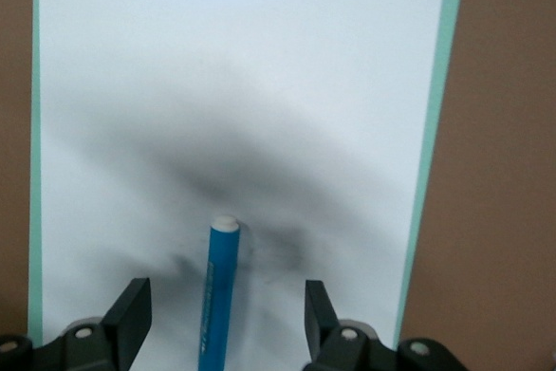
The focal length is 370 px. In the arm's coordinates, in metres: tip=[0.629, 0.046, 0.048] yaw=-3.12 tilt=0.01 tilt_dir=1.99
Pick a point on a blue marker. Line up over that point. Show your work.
Blue marker: pixel (226, 229)
Spot straight below the gripper: (233, 265)
Error right in the picture ≈ -0.004 m
Error up in the picture ≈ 0.020 m
Picture right, in the arm's axes = (cos(yaw), sin(yaw)) = (cos(-3.12), sin(-3.12)) = (-1.000, -0.022)
Picture up, in the arm's axes = (-sin(yaw), cos(yaw)) = (0.022, -1.000)
Move = error right × picture right + error up × picture up = -0.004 × (-1.000, -0.022) + 0.020 × (0.022, -1.000) = (0.004, -0.020) m
Goal = tip + move = (0.629, 0.046) + (0.004, -0.020) = (0.633, 0.026) m
Distance to move = √(0.004² + (-0.020)²) = 0.02040 m
Lined up before the move (within 0.02 m)? 0.02040 ≥ 0.02, so no
